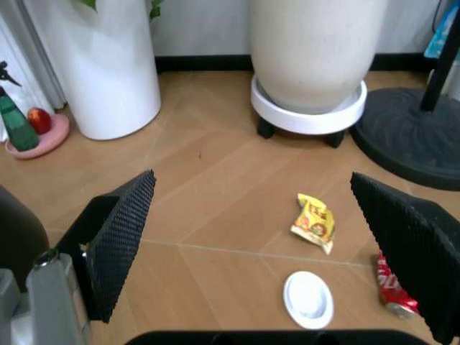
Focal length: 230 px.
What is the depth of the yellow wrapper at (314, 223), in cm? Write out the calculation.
Real span ≈ 9.4 cm
Edges: (296, 220), (334, 228)
Apparent span = sqrt((334 - 296)^2 + (228 - 220)^2) = 39 px
Depth = focal length * real span / apparent span = 230 * 9.4 / 39 = 55.4 cm
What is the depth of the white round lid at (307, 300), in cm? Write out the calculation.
Real span ≈ 9.4 cm
Edges: (284, 300), (332, 300)
Apparent span = 332 - 284 = 48 px
Depth = focal length * real span / apparent span = 230 * 9.4 / 48 = 45.0 cm
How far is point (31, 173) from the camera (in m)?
0.786
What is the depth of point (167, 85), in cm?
114.4
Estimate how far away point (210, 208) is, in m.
0.639
